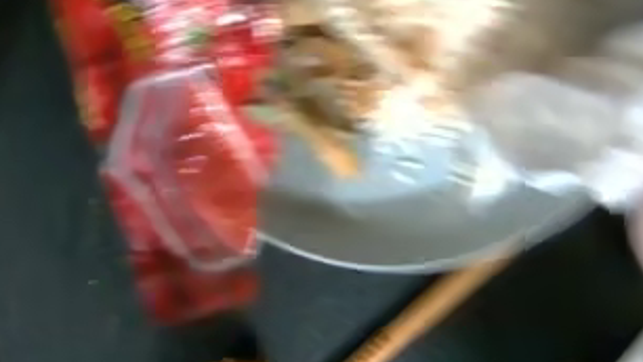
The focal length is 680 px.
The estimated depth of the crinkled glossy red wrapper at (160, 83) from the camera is seventeen centimetres.
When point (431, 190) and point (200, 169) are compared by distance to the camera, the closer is point (200, 169).
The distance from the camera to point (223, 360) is twenty-four centimetres.
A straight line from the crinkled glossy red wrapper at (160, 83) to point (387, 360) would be fourteen centimetres long.
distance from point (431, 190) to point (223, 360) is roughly nine centimetres
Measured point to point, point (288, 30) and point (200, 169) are six centimetres apart.
